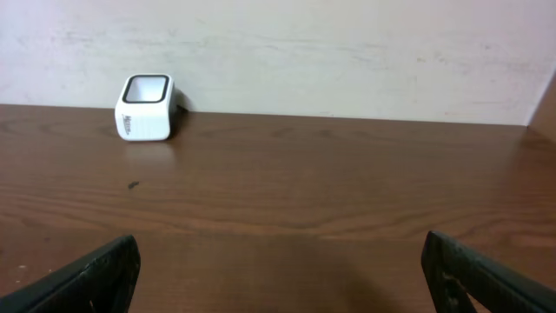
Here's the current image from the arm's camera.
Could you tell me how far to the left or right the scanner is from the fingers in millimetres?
Left 216 millimetres.
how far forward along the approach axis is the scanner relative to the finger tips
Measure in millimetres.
Roughly 381 millimetres.
